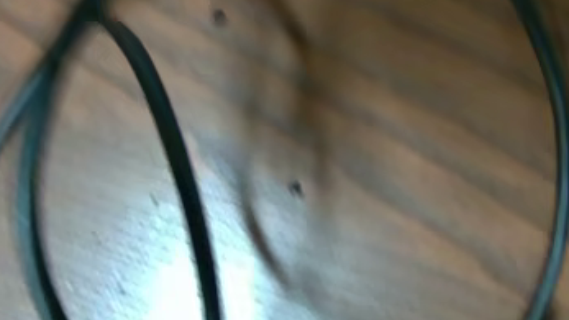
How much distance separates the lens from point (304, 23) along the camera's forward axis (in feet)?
0.499

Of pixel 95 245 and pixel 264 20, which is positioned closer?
pixel 264 20

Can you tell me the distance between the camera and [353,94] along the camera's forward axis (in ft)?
0.503

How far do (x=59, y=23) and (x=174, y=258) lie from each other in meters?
0.078

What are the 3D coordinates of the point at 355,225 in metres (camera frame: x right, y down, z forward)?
(0.021, 0.020, 0.160)

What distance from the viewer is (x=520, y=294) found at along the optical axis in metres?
0.156

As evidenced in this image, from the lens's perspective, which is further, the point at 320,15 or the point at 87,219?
the point at 87,219

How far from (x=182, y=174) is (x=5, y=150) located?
0.058 metres

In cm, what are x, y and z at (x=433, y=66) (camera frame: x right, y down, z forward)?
(4.1, -2.6, 14.9)

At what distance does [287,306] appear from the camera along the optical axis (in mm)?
167

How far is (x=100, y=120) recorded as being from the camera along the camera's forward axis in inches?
6.52

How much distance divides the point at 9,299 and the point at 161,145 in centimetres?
8.0

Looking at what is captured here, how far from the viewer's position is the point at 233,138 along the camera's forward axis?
16.1cm

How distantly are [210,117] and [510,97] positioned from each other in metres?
0.086

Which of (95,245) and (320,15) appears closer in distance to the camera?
(320,15)

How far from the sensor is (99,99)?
16.5cm

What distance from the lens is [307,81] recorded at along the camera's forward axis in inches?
6.08
